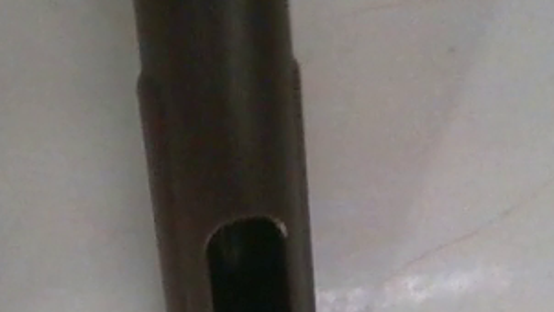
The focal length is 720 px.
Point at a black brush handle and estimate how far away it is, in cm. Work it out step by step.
Position in the image: (222, 171)
Endpoints: (155, 237), (309, 225)
Apparent size = √((309 − 155)² + (237 − 225)²) = 154 px
Real size ≈ 2.2 cm
Distance from the camera = focal length × real size ÷ apparent size = 720 × 2.2 ÷ 154 = 10.3 cm
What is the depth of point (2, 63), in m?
0.106
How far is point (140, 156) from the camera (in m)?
0.116
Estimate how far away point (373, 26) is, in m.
0.115
